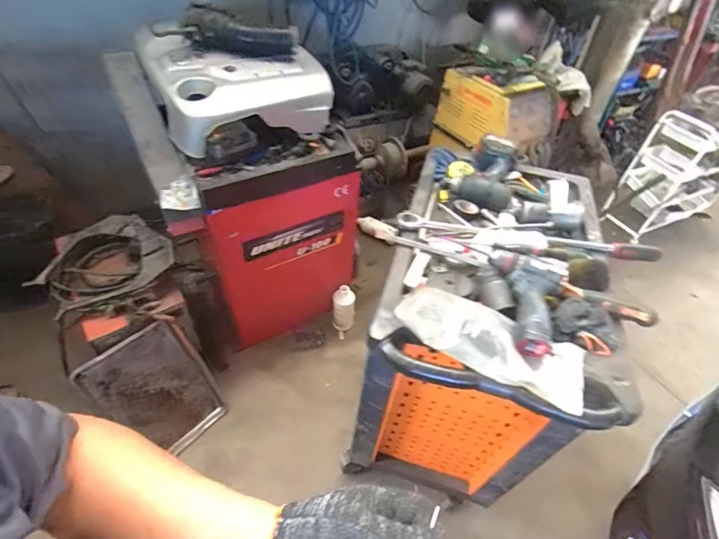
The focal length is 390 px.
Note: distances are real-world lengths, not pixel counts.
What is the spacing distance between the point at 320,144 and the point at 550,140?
1401 mm

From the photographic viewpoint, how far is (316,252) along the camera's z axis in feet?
5.327

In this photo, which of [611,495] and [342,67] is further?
[342,67]

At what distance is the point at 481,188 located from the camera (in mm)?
966

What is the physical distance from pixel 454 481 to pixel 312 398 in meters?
0.713

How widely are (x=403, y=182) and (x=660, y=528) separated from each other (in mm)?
1750

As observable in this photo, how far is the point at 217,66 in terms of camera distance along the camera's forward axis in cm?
115.2

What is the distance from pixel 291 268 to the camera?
159.6cm

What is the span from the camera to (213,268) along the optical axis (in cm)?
147.9

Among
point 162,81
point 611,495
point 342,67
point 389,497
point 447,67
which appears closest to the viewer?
point 389,497

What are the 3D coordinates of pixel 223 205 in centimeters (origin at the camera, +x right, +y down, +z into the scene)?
(-42.2, -20.0, 121.0)

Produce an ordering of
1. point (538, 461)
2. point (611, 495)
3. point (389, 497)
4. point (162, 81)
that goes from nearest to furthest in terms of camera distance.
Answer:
point (389, 497) → point (538, 461) → point (162, 81) → point (611, 495)

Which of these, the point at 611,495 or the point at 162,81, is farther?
the point at 611,495

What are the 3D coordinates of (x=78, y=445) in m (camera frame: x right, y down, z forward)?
(-0.256, 0.161, 0.356)

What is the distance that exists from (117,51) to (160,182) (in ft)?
1.563

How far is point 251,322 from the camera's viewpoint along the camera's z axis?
1718 millimetres

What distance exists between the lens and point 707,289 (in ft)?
6.739

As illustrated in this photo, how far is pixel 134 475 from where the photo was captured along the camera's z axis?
1.117 ft

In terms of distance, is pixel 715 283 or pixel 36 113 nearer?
pixel 36 113

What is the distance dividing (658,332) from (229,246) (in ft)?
7.054

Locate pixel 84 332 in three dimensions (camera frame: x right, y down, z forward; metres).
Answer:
(-0.867, 0.199, 1.234)

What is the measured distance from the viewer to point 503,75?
174.7 cm

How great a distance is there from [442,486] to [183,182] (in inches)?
49.49
